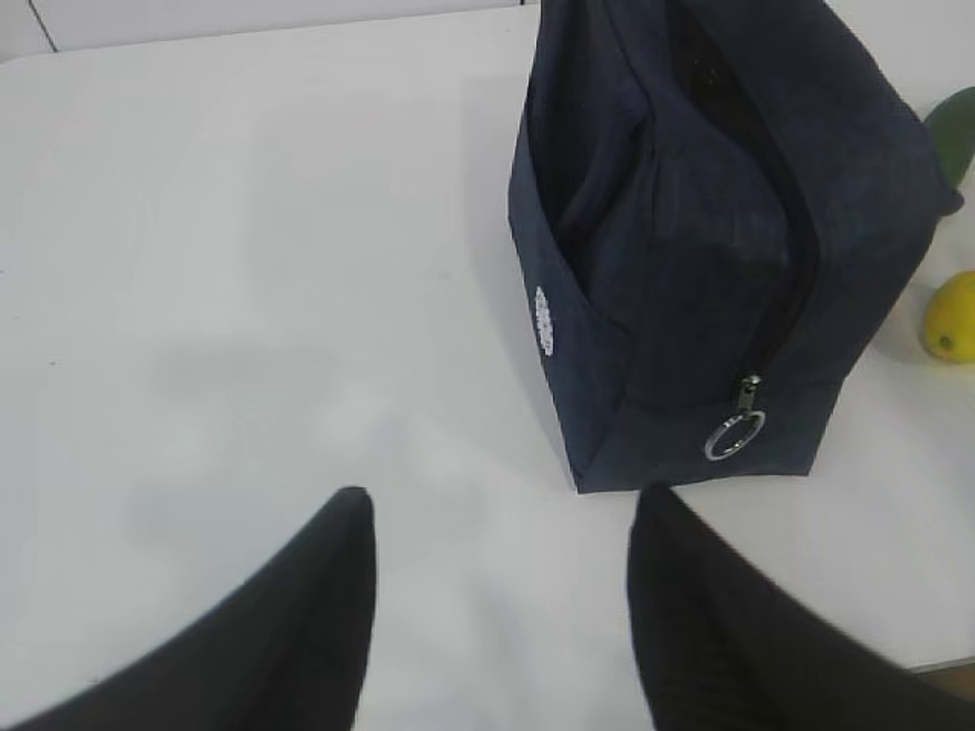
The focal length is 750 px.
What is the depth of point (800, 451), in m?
0.347
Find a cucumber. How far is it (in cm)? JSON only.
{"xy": [957, 128], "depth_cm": 49.2}
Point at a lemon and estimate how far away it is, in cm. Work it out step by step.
Pixel: (951, 316)
Opposite edges: (949, 279), (949, 361)
Size in pixels = 361 − 279 = 82 px
Actual size ≈ 4.5 cm
Distance from the camera = focal length × actual size ÷ size in pixels = 750 × 4.5 ÷ 82 = 41.2 cm
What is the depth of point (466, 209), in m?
0.487
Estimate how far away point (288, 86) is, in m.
0.567
